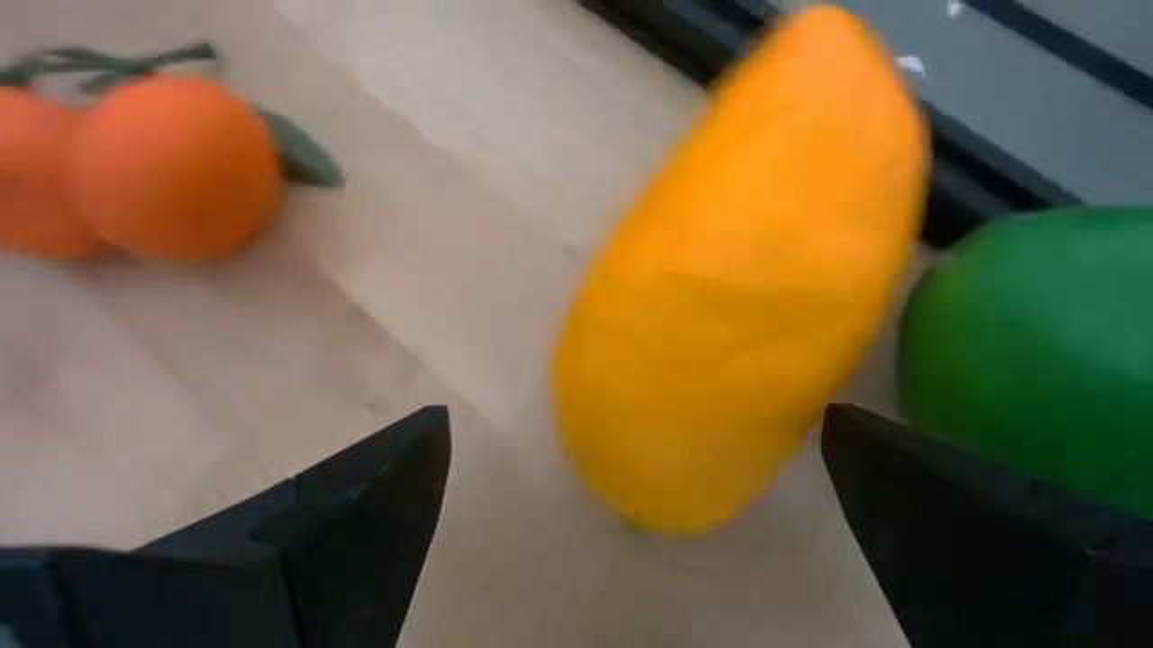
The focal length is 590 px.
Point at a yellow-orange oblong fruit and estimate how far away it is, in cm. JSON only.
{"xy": [748, 270], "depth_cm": 10.0}
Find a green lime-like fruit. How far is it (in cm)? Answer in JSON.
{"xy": [1045, 350], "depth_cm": 9.5}
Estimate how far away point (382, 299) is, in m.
0.158
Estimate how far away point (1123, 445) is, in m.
0.089
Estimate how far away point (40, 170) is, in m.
0.135
